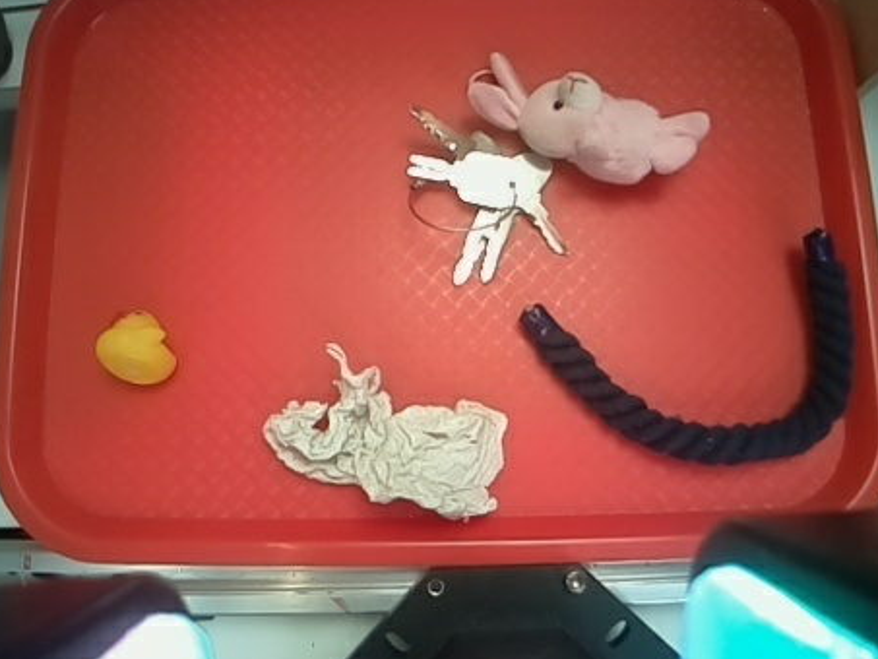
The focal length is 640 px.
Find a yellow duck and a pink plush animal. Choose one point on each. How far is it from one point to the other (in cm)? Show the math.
Yellow duck: pixel (134, 351), depth ≈ 27.1 cm
Pink plush animal: pixel (601, 126), depth ≈ 26.6 cm
Gap in the image plane ≈ 22.0 cm
Depth gap = 27.1 - 26.6 = 0.5 cm
Straight-line distance = √(gap in the image plane² + depth gap²) = √(22.0² + 0.5²) = 22.0 cm
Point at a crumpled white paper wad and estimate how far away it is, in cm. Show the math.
Position in the image: (398, 444)
Edges: (297, 401), (493, 480)
Size in the image = √((493 - 297)² + (480 - 401)²) = 211 px
Real size ≈ 9.3 cm
Depth = focal length × real size / size in the image = 640 × 9.3 / 211 = 28.2 cm
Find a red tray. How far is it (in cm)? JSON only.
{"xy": [216, 95], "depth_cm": 30.1}
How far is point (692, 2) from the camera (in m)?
0.305
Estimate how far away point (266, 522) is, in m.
0.280
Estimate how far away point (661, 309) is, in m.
0.289
